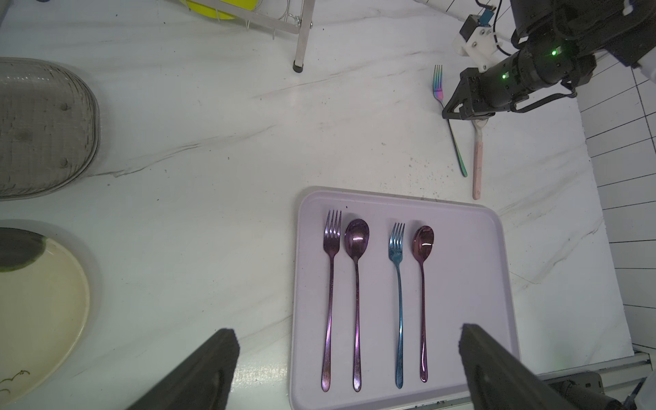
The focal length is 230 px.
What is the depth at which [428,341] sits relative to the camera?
350 mm

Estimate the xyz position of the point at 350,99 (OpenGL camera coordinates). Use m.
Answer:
(0.027, 0.167, -0.390)

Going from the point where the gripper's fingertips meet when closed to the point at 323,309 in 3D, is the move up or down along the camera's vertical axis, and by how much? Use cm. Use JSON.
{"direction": "down", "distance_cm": 8.2}

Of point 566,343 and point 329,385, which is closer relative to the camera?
point 329,385

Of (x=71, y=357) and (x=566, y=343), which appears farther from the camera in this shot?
(x=566, y=343)

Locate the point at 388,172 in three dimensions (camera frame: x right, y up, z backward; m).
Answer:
(0.092, 0.050, -0.387)

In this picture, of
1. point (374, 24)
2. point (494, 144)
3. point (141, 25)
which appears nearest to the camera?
point (141, 25)

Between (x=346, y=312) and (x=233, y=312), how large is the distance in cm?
14.6

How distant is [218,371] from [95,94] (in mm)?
354

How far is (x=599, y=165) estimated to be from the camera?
0.589 m

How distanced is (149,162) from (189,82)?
11.6cm

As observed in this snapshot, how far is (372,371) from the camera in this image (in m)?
0.315

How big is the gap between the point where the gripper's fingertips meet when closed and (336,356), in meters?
0.250

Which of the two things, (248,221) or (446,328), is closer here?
(248,221)

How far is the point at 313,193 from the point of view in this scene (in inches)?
13.17

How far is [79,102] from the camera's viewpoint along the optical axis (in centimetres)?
25.8

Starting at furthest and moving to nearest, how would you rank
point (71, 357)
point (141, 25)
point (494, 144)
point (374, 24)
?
point (494, 144), point (374, 24), point (141, 25), point (71, 357)

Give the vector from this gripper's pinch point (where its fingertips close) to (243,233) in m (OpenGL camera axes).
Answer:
(-0.117, 0.016, -0.202)

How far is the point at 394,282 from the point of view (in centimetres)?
35.1

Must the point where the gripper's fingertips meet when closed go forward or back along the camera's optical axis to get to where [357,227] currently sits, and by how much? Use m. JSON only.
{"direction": "forward", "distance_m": 0.230}

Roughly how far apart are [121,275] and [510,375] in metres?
0.337

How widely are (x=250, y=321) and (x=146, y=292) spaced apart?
11.7 cm

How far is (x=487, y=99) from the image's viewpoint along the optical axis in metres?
0.350

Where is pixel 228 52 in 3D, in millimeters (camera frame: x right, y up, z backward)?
(-155, 209, -336)

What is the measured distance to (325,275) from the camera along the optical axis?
0.319 metres

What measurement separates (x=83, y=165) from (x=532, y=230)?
2.360ft

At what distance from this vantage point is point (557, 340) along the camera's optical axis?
0.441 m
